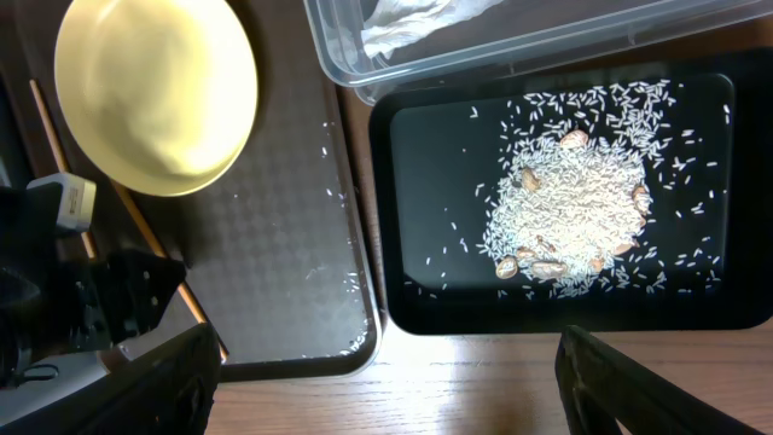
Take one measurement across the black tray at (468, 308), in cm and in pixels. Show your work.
Real size: about 28.1 cm
Edges: (378, 196), (765, 188)
Apparent size = sqrt((765 - 378)^2 + (196 - 188)^2) = 387 px
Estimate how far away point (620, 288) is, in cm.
31.5
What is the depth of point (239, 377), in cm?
38.6
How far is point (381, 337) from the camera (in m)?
0.355
